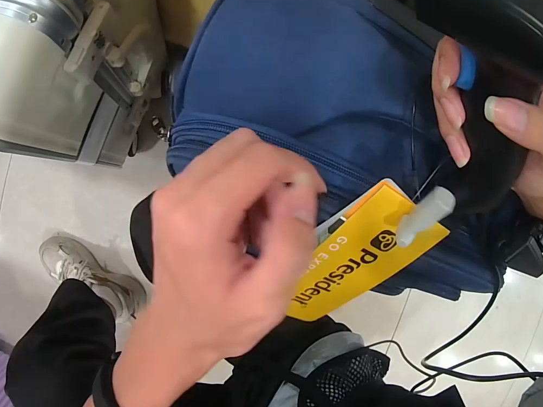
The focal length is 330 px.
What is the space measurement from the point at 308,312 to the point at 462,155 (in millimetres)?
187

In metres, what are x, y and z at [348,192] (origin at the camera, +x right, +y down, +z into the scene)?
(0.049, -0.007, 0.209)

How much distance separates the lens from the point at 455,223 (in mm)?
228

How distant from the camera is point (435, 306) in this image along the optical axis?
820mm

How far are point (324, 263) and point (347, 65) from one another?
0.437ft

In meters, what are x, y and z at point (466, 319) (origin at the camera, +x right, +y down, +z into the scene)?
(0.557, 0.344, 0.807)

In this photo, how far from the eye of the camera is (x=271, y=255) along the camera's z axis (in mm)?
130

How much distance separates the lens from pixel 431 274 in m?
0.244

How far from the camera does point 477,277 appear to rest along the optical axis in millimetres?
238

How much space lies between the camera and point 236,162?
14.1 centimetres

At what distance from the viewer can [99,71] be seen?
1.042 ft

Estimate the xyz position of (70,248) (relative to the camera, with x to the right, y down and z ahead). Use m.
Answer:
(-0.437, 0.096, 0.620)

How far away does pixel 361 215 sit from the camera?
199 mm

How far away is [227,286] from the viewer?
133 millimetres
